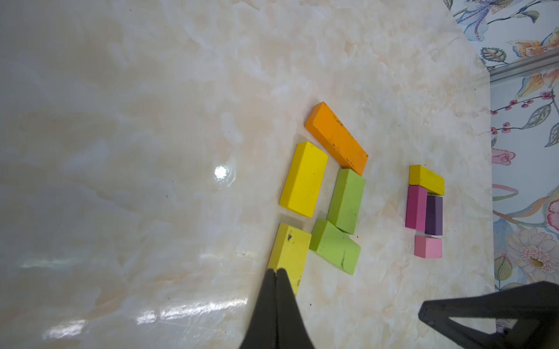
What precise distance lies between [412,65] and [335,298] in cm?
36.0

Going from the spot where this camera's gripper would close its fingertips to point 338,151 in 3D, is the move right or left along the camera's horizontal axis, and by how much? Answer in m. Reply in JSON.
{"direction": "right", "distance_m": 0.063}

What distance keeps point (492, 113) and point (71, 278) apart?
1001 millimetres

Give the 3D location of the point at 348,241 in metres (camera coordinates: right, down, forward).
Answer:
(0.073, 0.068, 0.200)

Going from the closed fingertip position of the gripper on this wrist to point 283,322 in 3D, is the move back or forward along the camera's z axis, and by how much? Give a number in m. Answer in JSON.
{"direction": "back", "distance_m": 0.032}

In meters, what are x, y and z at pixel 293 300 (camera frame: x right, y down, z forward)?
(0.006, 0.046, 0.073)

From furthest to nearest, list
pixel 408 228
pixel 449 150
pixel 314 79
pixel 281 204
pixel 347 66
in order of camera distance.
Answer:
pixel 449 150 > pixel 408 228 > pixel 347 66 > pixel 314 79 > pixel 281 204

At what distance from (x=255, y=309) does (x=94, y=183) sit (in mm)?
112

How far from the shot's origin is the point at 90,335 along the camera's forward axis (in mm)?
108

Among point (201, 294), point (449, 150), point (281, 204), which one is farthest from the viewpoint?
point (449, 150)

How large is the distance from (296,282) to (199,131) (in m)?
0.137

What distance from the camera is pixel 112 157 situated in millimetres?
117

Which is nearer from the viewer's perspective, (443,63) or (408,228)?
(408,228)

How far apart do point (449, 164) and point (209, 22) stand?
1.562ft

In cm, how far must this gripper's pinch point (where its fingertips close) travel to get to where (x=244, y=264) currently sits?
6.8

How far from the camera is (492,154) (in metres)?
0.620

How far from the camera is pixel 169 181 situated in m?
0.131

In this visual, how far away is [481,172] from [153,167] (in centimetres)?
71.5

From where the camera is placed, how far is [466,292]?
1.335ft

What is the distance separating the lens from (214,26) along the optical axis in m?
0.153

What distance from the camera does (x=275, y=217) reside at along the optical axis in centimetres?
17.2

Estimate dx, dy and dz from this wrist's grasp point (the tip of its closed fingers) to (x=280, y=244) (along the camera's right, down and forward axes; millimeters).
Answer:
(3, 7, 65)

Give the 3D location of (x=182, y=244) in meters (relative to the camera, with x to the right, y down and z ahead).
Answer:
(-0.065, 0.047, 0.134)

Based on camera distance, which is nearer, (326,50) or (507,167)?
(326,50)

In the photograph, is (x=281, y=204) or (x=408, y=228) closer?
(x=281, y=204)

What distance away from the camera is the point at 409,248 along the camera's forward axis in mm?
294

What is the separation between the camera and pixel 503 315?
0.118m
